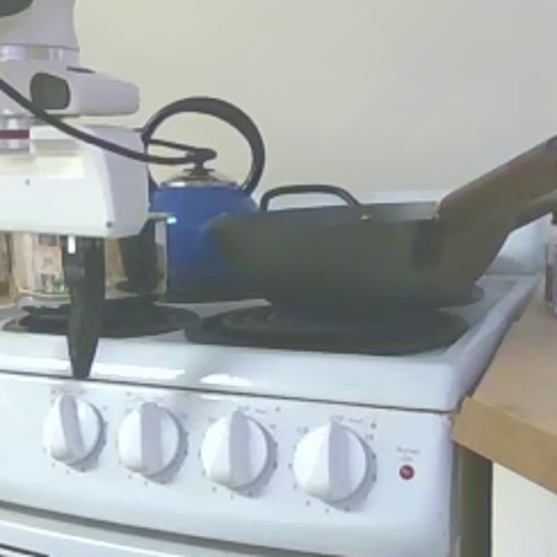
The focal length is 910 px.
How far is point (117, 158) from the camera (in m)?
0.57
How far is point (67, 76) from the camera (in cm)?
57.9
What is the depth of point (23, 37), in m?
0.59
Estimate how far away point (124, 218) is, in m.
0.58
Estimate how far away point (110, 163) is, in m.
0.57
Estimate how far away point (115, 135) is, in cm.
57.8
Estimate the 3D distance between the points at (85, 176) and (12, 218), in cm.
7.3
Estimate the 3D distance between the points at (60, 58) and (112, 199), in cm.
10.8
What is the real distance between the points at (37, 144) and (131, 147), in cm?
6.6
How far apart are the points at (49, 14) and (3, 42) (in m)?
0.04
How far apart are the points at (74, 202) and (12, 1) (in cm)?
13.1
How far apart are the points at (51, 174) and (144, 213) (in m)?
0.07
